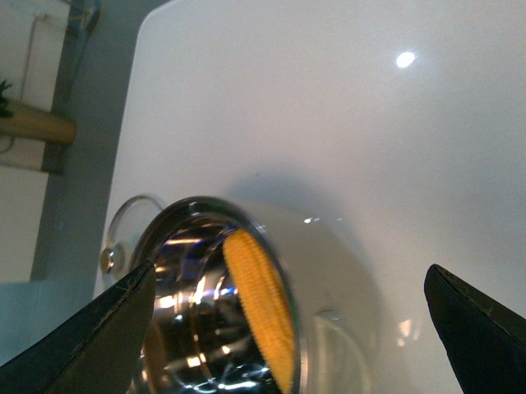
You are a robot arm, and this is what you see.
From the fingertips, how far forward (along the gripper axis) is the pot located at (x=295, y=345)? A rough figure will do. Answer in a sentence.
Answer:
Measured along the approach axis, the fingertips are short of the pot located at (x=295, y=345) by 0.07 m.
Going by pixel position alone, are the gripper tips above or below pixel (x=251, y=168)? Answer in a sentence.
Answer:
The gripper tips appear below pixel (x=251, y=168) in the picture.
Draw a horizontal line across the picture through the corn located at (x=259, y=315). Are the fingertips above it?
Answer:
Yes.
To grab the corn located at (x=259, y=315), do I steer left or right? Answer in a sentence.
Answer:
In the photo, the corn located at (x=259, y=315) is found to the left of the gripper.
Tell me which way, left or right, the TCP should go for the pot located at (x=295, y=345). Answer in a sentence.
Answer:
In the photo, the pot located at (x=295, y=345) is found to the right of the gripper.
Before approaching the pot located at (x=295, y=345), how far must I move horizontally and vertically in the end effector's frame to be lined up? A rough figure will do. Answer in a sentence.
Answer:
In the gripper frame, pointing the fingers straight at the pot located at (x=295, y=345) calls for a shift of 0.01 m to the right and 0.13 m down.
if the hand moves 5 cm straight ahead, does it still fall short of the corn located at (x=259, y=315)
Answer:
yes
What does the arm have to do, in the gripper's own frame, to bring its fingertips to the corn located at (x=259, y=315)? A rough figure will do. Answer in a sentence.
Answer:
The fingertips will meet the corn located at (x=259, y=315) after a gripper-frame move of 0.01 m to the left, 0.17 m down and 0.13 m forward.
